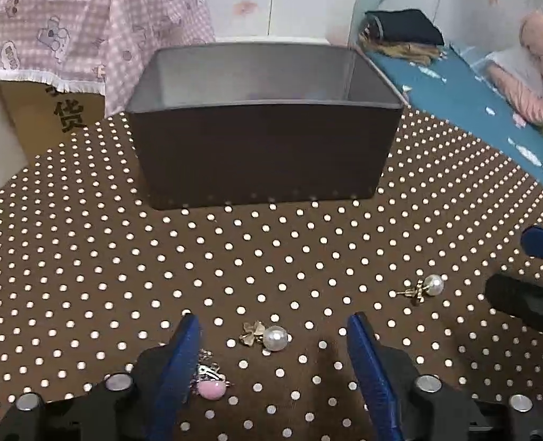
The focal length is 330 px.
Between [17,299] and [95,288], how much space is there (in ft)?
0.180

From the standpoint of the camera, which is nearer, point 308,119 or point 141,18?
point 308,119

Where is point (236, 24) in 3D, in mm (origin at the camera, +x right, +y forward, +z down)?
(-162, 1320, -902)

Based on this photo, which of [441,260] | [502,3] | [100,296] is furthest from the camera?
[502,3]

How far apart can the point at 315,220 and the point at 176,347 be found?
12.3 cm

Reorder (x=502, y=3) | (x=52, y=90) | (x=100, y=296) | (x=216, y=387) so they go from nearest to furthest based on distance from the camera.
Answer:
(x=216, y=387), (x=100, y=296), (x=52, y=90), (x=502, y=3)

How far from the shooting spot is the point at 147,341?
14.0 cm

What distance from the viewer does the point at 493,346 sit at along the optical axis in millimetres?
141

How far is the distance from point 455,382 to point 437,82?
4.109 feet

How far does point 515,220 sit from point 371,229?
0.430ft

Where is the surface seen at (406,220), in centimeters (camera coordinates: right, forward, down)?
(8.7, 19.9, 0.0)

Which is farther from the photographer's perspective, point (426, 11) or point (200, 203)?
point (426, 11)

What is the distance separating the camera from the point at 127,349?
0.136 metres

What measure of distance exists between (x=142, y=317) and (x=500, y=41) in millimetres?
2090

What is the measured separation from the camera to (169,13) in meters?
0.817

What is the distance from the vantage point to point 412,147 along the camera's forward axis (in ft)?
0.833

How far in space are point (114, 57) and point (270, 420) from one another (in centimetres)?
74.1

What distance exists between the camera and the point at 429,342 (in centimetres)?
14.5

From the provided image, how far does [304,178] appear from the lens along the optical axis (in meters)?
0.189

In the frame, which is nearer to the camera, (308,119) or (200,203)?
(308,119)

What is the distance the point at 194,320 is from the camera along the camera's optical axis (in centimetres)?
11.2

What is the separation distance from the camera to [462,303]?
16.0 centimetres

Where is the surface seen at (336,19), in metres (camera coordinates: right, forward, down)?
(0.302, 1.328, -0.955)
